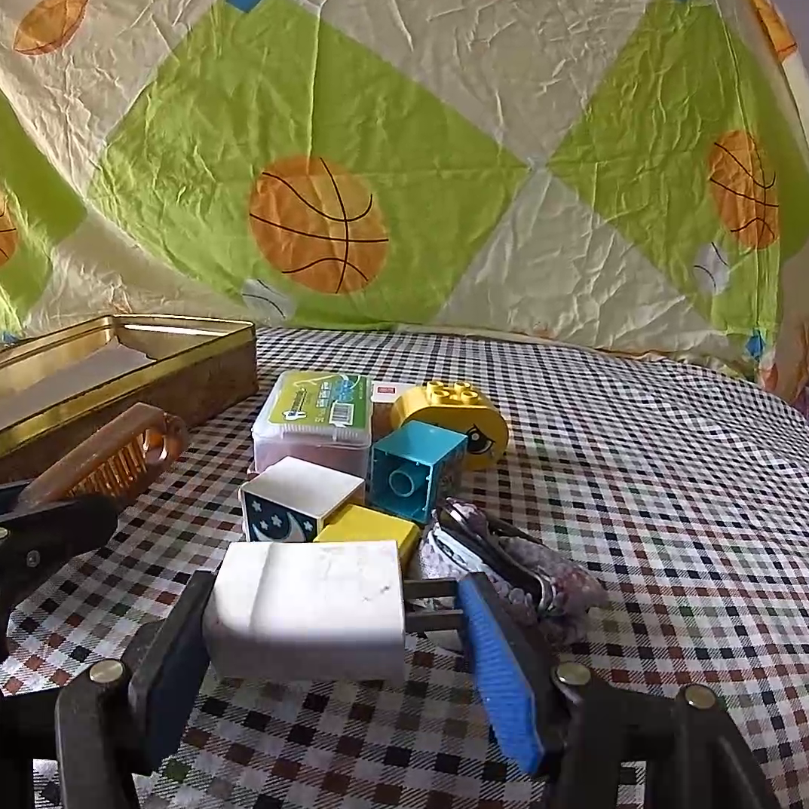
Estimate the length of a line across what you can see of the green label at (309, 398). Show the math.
Real size: about 4.4 cm
Opposite edges: (277, 397), (369, 402)
Size in pixels = sqrt((369 - 277)^2 + (402 - 397)^2) = 92 px
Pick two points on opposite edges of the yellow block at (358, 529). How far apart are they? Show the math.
Real size: about 3.1 cm
Opposite edges: (328, 521), (415, 544)
Size in pixels = sqrt((415 - 328)^2 + (544 - 521)^2) = 90 px
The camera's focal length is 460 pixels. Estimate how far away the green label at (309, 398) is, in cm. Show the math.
Depth = focal length * real size / size in pixels = 460 * 4.4 / 92 = 22.0 cm
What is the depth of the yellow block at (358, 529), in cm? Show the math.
Depth = focal length * real size / size in pixels = 460 * 3.1 / 90 = 15.8 cm
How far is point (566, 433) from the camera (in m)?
0.290
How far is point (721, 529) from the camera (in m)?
0.187
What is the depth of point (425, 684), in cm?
12.8
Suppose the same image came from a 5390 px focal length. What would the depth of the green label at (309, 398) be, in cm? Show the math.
Depth = focal length * real size / size in pixels = 5390 * 4.4 / 92 = 257.8 cm
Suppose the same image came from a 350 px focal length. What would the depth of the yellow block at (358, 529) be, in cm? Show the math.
Depth = focal length * real size / size in pixels = 350 * 3.1 / 90 = 12.1 cm
